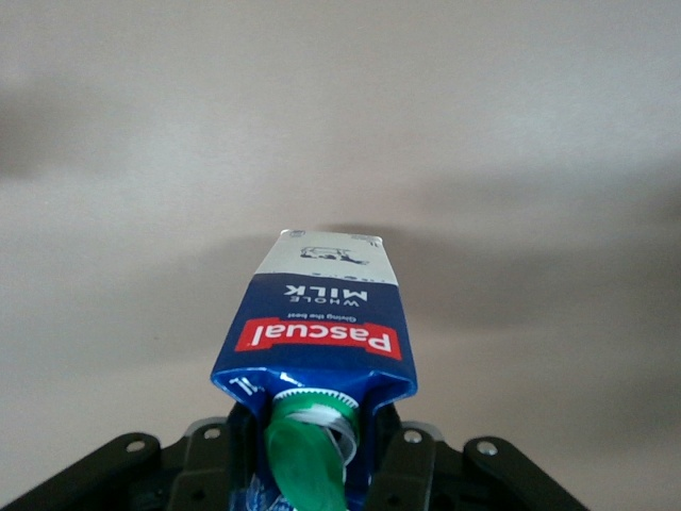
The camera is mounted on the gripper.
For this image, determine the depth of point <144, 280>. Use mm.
398 millimeters.
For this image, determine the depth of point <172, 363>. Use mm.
415 millimeters.
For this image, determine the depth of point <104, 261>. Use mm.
394 millimeters.
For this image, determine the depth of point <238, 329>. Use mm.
145 millimeters.
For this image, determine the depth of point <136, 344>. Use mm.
411 millimeters.
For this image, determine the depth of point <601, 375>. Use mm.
420 millimeters.
